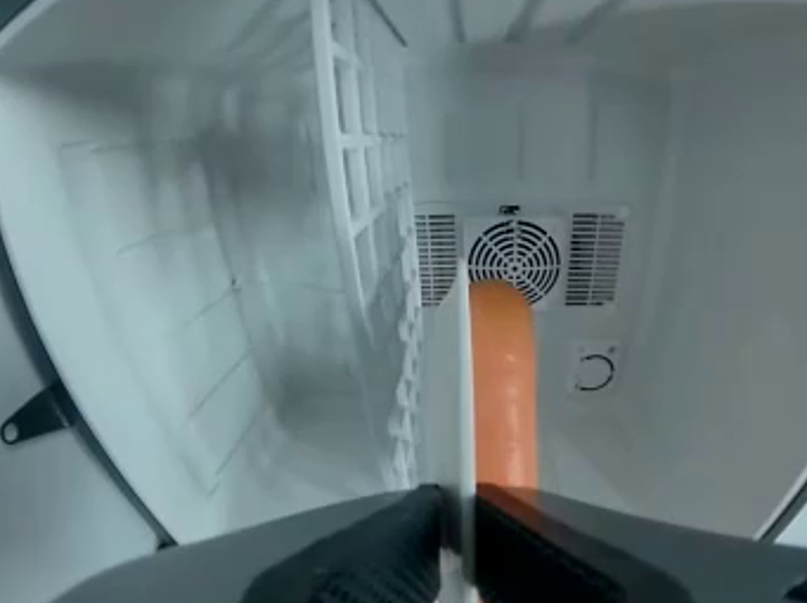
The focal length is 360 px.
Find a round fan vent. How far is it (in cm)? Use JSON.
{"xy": [514, 251], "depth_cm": 30.4}
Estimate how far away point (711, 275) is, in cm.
22.5
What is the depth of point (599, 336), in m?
0.339
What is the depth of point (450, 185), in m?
0.282
